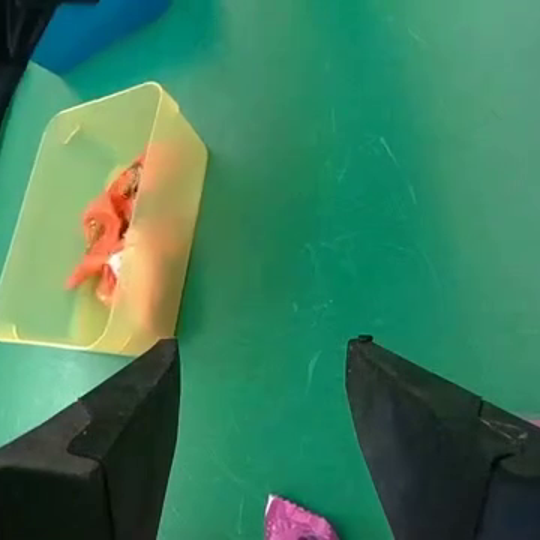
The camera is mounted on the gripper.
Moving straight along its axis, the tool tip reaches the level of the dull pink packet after 9.0 centimeters.
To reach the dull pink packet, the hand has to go right.
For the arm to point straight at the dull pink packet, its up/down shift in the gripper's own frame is 14.1 centimeters down.
